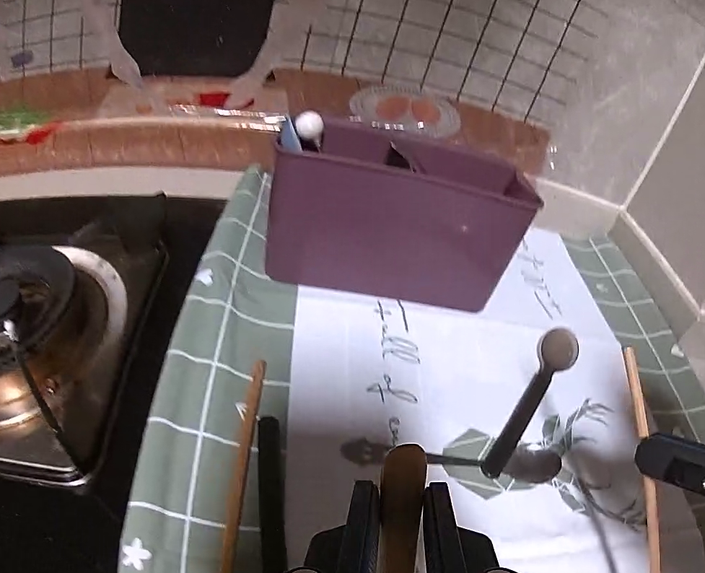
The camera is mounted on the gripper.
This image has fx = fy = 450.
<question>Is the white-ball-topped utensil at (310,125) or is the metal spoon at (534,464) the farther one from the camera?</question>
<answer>The white-ball-topped utensil</answer>
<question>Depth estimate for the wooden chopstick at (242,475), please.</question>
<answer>21.1 cm</answer>
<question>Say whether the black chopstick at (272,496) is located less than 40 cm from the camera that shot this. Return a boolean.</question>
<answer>True</answer>
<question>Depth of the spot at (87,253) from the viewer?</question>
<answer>31.2 cm</answer>
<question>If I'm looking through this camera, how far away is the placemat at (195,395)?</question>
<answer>23.2 cm</answer>
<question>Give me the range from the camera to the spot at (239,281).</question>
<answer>31.6 cm</answer>
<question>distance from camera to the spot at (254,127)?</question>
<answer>44.2 cm</answer>
